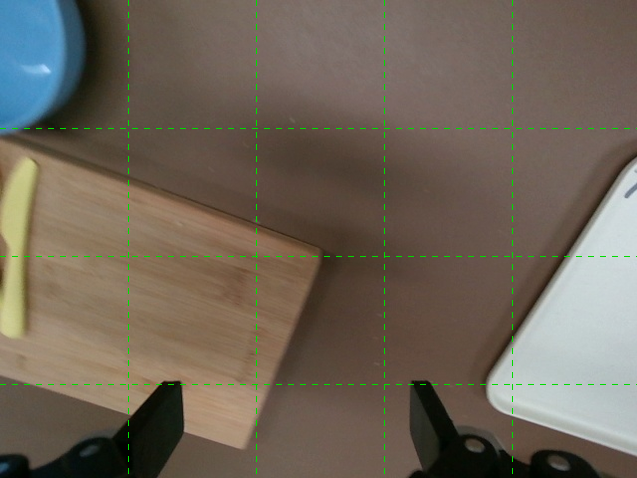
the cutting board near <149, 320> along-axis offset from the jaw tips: 7.0 inches.
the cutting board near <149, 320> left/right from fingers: Left: 5.7 inches.
